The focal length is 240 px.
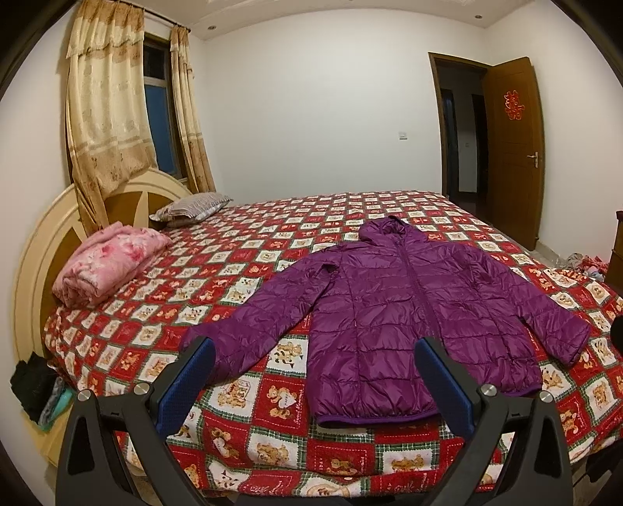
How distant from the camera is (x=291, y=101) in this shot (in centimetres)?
198.9

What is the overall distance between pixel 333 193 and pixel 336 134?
2.072 ft

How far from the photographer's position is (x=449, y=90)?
279.4 centimetres

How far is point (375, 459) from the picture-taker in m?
0.235

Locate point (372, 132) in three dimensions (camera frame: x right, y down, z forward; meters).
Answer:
(0.594, -1.377, 2.100)

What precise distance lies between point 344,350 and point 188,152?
2.094 meters

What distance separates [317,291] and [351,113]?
222.5cm

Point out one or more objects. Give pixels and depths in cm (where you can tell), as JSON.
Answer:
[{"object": "striped pillow", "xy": [194, 203], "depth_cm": 144.9}, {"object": "purple hooded puffer jacket", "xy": [393, 311], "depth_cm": 43.3}, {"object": "folded pink blanket", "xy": [105, 268]}, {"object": "headboard", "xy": [35, 249]}, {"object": "red bear-patterned cover", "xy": [272, 249], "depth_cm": 84.6}]

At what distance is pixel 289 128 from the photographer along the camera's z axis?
6.988ft

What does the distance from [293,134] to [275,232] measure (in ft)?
5.456

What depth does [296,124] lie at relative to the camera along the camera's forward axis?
2106mm

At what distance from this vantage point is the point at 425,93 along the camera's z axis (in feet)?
5.953

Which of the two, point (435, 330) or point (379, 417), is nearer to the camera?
point (379, 417)

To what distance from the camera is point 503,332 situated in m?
0.328

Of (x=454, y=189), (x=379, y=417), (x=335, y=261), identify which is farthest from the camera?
(x=454, y=189)

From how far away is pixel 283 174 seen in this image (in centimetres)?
235.6

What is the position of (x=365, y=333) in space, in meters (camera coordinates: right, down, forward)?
(0.090, 0.113, 0.399)
